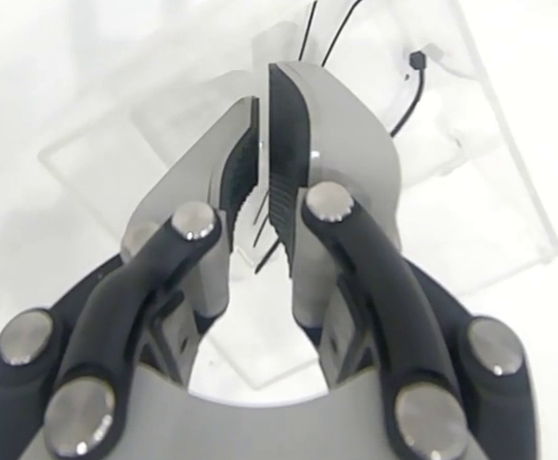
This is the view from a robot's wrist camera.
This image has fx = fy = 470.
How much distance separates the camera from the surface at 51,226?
156 mm
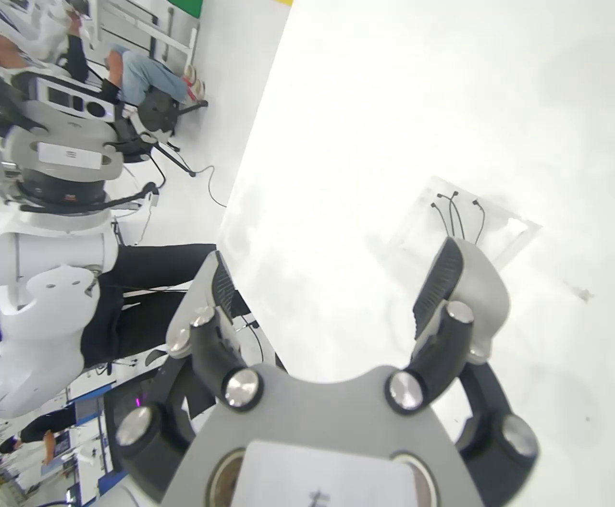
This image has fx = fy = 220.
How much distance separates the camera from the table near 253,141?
424 mm
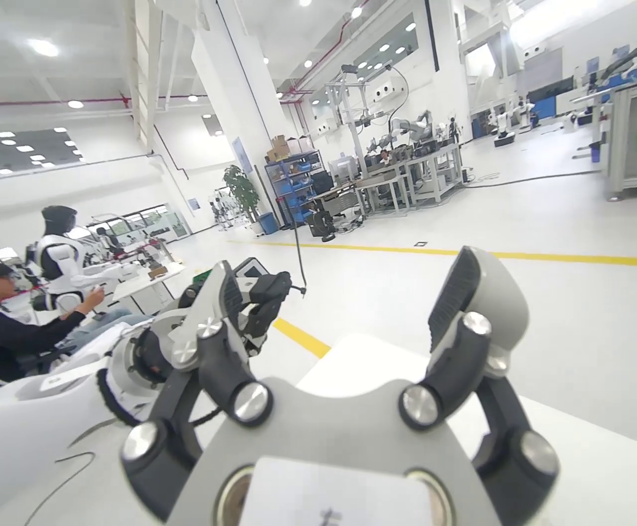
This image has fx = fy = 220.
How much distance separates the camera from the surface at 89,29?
4368 mm
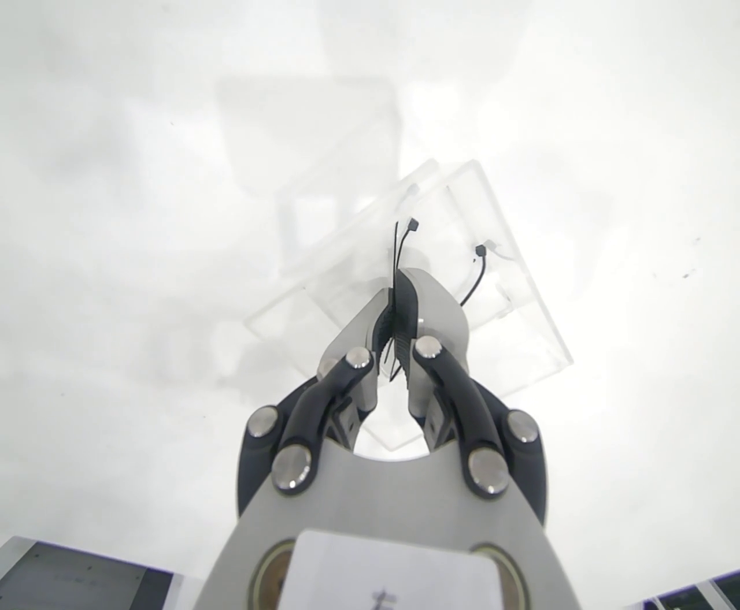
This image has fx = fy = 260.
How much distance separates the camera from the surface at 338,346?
91 mm
